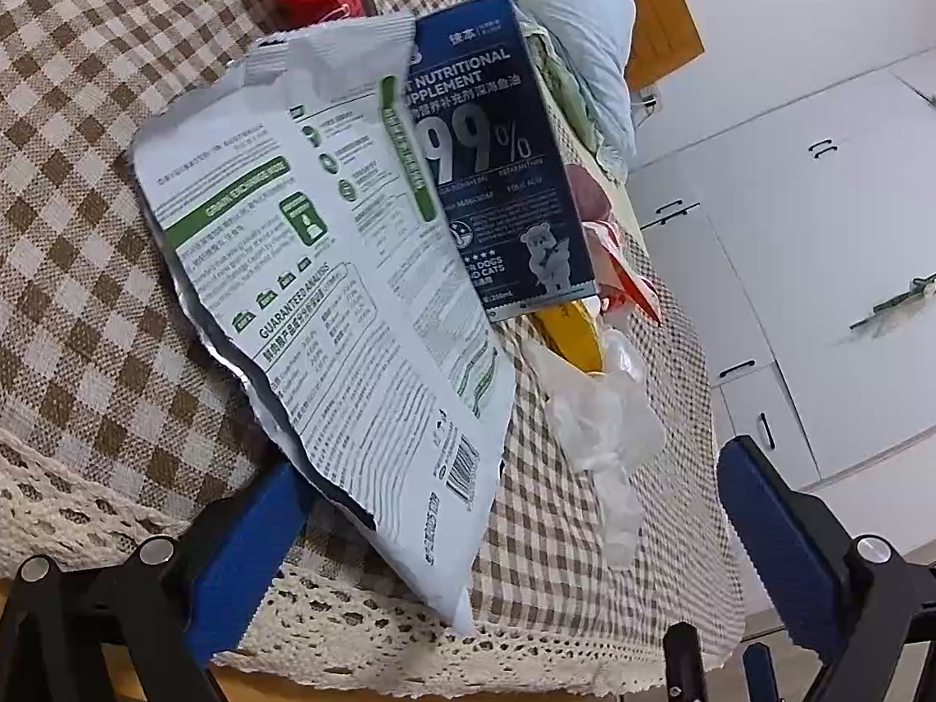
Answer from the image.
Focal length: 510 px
Operator: The torn white pouch near (x=350, y=277): which way does the dark blue carton near (x=497, y=162) have to move to get there, right or left?
Robot: Left
Operator: Is the dark blue carton near (x=497, y=162) too big across to fit between gripper fingers set to 2cm?
Robot: Yes
Operator: Up or down: where is the torn white pouch near (x=350, y=277) in the image relative to the dark blue carton near (x=497, y=162)?
Robot: Down
